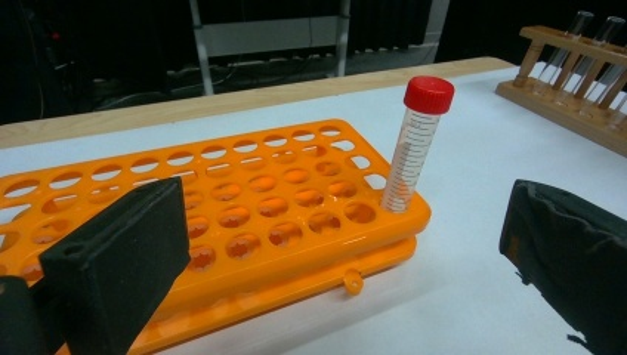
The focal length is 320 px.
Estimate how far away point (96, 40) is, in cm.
153.5
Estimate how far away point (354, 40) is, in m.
2.289
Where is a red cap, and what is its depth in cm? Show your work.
Position in the image: (429, 92)
Endpoints: (406, 89), (449, 100)
Span in pixels = √((449 − 406)² + (100 − 89)²) = 44 px
Actual span ≈ 1.9 cm
Depth = focal length × actual span ÷ span in pixels = 320 × 1.9 ÷ 44 = 13.8 cm
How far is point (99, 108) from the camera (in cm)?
159.5
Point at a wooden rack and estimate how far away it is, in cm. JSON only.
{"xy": [589, 124], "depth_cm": 34.9}
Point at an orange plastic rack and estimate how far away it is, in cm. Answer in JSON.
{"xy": [293, 231], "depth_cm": 17.7}
